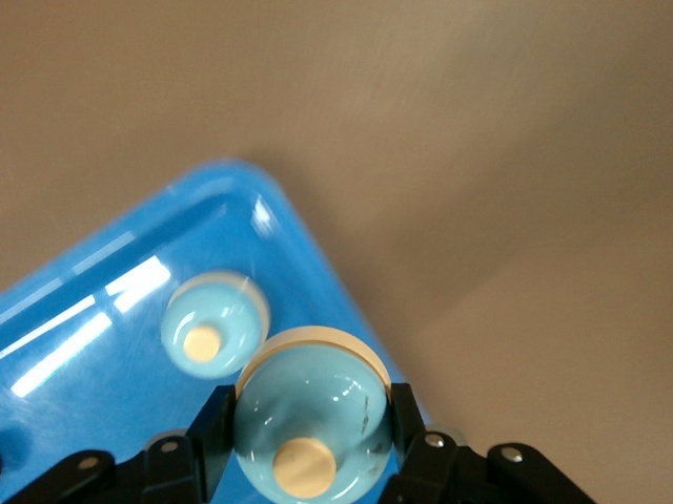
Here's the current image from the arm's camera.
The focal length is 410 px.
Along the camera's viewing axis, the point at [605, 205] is 26.8 cm out.
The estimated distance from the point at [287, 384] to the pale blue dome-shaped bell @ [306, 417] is 1.2 cm.
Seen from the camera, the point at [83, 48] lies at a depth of 24.2 cm.
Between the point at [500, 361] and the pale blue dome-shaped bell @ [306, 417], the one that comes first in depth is the pale blue dome-shaped bell @ [306, 417].
